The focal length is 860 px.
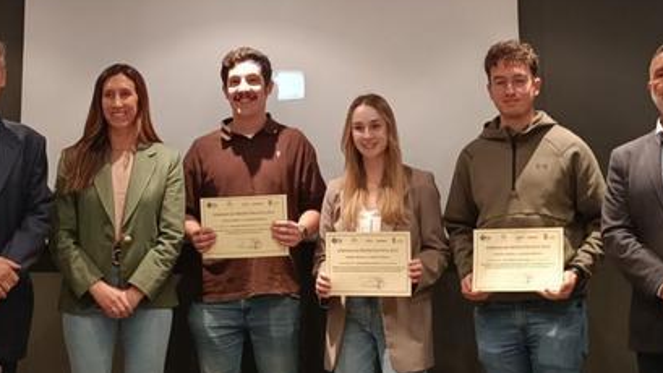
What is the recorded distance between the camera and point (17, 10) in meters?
4.17

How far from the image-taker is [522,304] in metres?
2.95

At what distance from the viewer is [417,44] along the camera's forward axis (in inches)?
149

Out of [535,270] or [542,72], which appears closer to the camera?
[535,270]

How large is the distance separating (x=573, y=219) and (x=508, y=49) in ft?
2.16

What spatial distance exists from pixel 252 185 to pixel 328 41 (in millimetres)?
862

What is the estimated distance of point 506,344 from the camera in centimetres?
296

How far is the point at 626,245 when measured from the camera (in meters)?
2.70

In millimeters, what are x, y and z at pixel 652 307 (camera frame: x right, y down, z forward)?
(1017, 382, 2635)

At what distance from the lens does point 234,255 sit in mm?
3218

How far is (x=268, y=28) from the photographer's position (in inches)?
154

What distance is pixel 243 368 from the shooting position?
3746 millimetres

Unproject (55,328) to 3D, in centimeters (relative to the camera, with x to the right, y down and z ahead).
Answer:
(-120, 63, 388)

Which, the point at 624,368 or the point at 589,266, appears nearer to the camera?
the point at 589,266

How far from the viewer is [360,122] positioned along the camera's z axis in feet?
10.3

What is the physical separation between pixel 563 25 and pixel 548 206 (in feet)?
3.81

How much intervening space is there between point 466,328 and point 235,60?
4.79 ft

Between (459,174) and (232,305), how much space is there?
0.99 metres

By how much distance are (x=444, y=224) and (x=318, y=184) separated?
534mm

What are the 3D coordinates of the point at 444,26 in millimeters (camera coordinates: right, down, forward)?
(503, -699, 3786)
